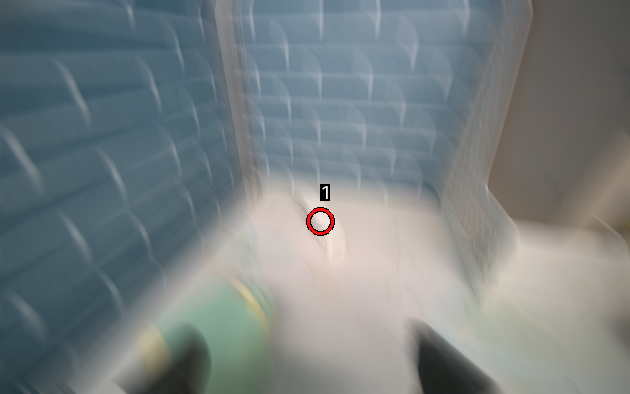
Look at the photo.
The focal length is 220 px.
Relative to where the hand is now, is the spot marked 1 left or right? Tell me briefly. The spot marked 1 is positioned to the gripper's right.
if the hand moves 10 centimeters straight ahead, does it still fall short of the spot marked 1 yes
